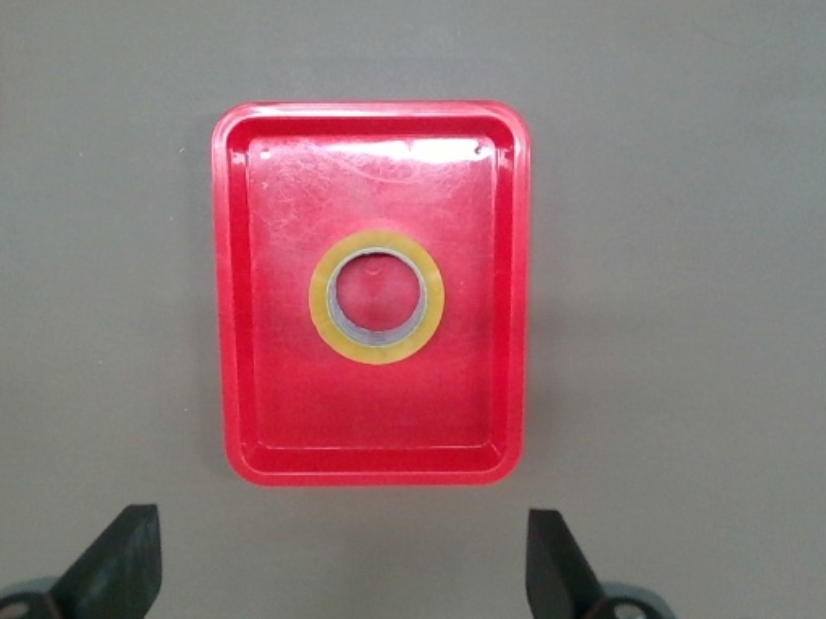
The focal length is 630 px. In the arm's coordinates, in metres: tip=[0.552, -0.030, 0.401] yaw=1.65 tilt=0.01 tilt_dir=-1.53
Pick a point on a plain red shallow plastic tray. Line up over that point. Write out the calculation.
Plain red shallow plastic tray: at (372, 220)
Going straight down, the gripper lands at: (379, 311)
Error right in the picture ~ -0.005 m
Error up in the picture ~ 0.082 m
Picture right, in the arm's axes = (cos(yaw), sin(yaw)) = (cos(1.65), sin(1.65)) = (-0.079, 0.997)
Picture up, in the arm's axes = (-sin(yaw), cos(yaw)) = (-0.997, -0.079)
Move = error right * picture right + error up * picture up = -0.005 * (-0.079, 0.997) + 0.082 * (-0.997, -0.079) = (-0.081, -0.011) m
New position = tip + move = (0.552, -0.030) + (-0.081, -0.011) = (0.471, -0.041) m
Distance to move = sqrt((-0.081)**2 + (-0.011)**2) = 0.082 m
Lined up already (within 0.02 m)? 0.082 >= 0.02, so no
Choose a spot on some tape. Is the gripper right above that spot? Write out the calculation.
Tape: at (367, 346)
Going straight down, the gripper lands at: (379, 311)
Error right in the picture ~ -0.009 m
Error up in the picture ~ -0.023 m
Picture right, in the arm's axes = (cos(yaw), sin(yaw)) = (cos(1.65), sin(1.65)) = (-0.079, 0.997)
Picture up, in the arm's axes = (-sin(yaw), cos(yaw)) = (-0.997, -0.079)
Move = error right * picture right + error up * picture up = -0.009 * (-0.079, 0.997) + (-0.023) * (-0.997, -0.079) = (0.024, -0.007) m
New position = tip + move = (0.552, -0.030) + (0.024, -0.007) = (0.576, -0.037) m
Distance to move = sqrt(0.024**2 + (-0.007)**2) = 0.025 m
Lined up (within 0.02 m)? 0.025 >= 0.02, so no
